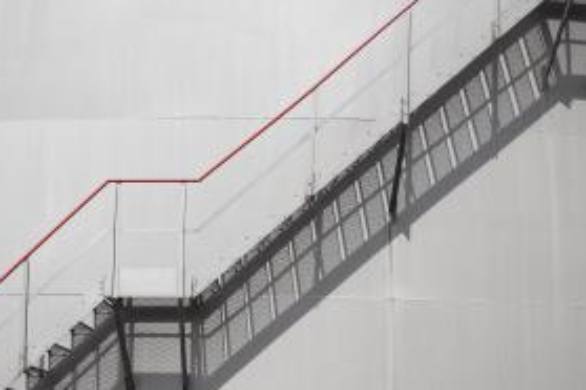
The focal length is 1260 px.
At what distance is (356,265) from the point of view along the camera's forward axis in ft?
42.9

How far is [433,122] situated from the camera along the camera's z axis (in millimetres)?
13463

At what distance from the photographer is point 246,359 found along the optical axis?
1284 centimetres

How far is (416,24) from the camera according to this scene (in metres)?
13.5

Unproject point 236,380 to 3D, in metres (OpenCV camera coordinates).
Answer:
(-0.58, 1.89, 12.82)

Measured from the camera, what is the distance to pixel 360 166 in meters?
13.3

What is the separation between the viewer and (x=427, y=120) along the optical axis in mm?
13453

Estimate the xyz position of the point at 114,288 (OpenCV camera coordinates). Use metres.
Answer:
(-1.77, 0.92, 12.42)

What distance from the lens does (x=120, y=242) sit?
12.9m

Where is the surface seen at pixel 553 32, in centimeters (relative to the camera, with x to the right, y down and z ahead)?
(286, -179, 1398)

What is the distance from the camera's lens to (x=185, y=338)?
42.3ft

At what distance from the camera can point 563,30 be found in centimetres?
1385
